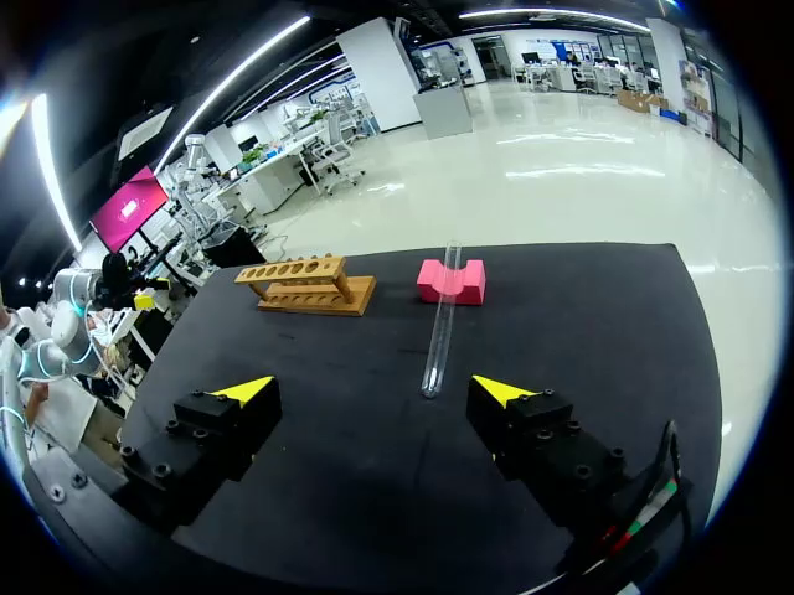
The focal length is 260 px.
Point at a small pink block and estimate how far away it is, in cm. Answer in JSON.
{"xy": [464, 288], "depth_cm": 29.7}
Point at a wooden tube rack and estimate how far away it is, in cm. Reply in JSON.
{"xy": [313, 273], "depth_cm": 33.9}
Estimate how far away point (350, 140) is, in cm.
476.7
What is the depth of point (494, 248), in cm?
36.4
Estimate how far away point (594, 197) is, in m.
1.42
